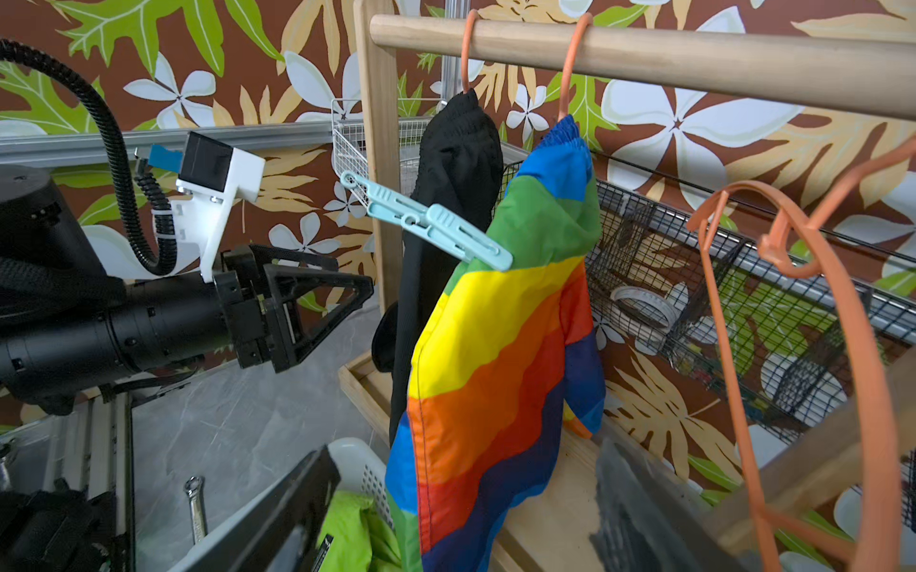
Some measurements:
Which side of the hook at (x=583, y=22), left or right as the camera sees it, would you poke so that it slides closer to the teal clothespin? Answer: Right
If objects in the photo were listed from top to bottom, which of the teal clothespin or the hook would come earlier? Answer: The hook
To slide the teal clothespin away from the hook, which way should I push it, right or left, from the camera's view? Answer: Left
